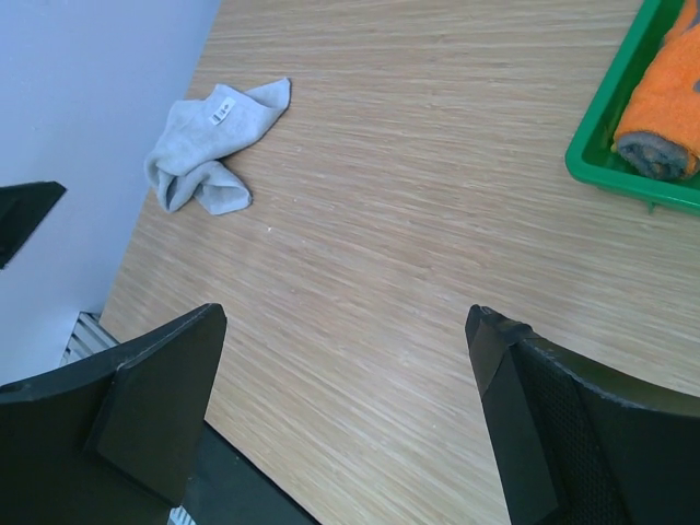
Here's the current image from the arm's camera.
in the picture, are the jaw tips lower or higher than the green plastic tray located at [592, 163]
Lower
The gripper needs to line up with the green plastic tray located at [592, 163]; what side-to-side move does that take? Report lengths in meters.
Right by 0.184 m
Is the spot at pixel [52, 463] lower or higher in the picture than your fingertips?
Lower
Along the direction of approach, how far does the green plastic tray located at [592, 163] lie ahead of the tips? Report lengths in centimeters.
Roughly 18.3 cm
